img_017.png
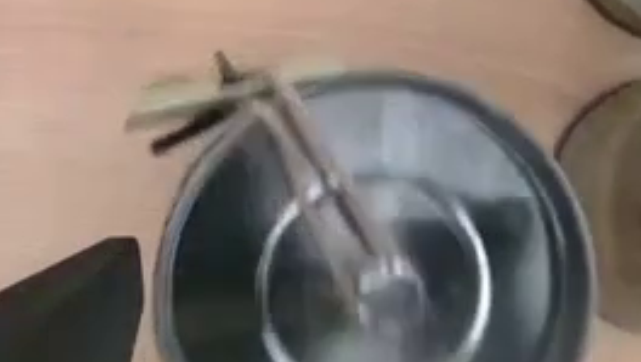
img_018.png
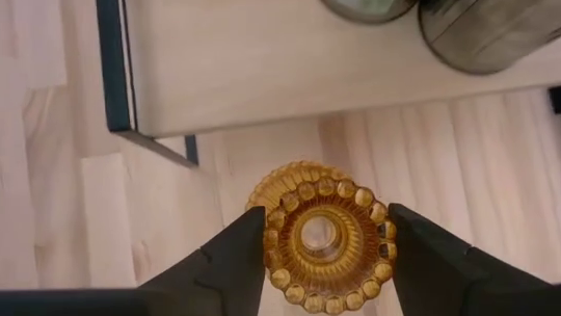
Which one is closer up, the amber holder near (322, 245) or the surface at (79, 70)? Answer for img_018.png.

Should be the amber holder near (322, 245).

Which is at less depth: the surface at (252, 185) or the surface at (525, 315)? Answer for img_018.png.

The surface at (525, 315) is the nearer one.

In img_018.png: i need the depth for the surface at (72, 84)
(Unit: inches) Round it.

Depth: 14 inches.

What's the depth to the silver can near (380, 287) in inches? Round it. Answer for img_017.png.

I'd say 5 inches.

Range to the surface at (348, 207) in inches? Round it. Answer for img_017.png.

The camera is 5 inches from the surface at (348, 207).

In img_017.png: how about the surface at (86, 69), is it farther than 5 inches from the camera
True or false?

true

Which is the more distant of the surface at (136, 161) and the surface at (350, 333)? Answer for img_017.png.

The surface at (136, 161).

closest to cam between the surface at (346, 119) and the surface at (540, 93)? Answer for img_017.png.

The closer one is the surface at (346, 119).

